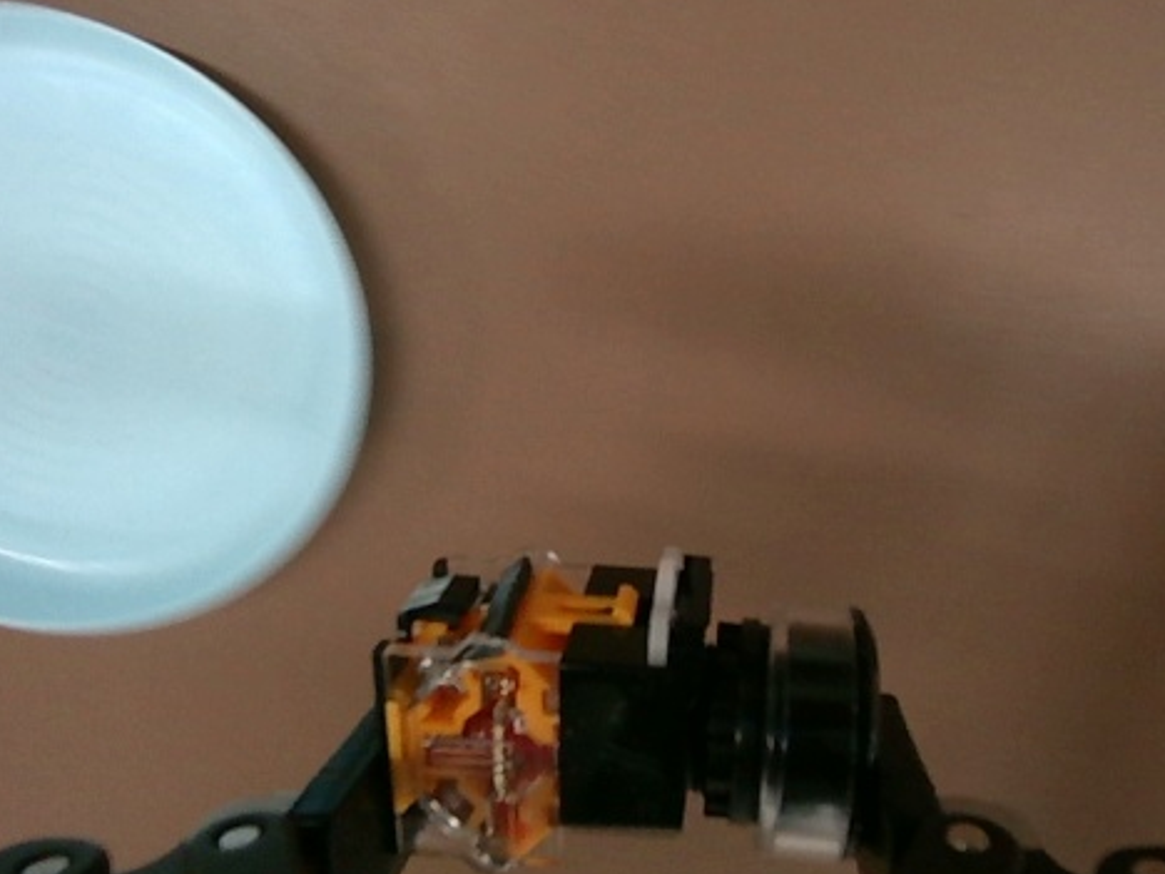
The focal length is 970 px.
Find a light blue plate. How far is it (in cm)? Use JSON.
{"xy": [130, 342], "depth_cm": 29.3}
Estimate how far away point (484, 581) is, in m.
0.15
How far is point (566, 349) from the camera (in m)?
0.31
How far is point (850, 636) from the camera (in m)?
0.14
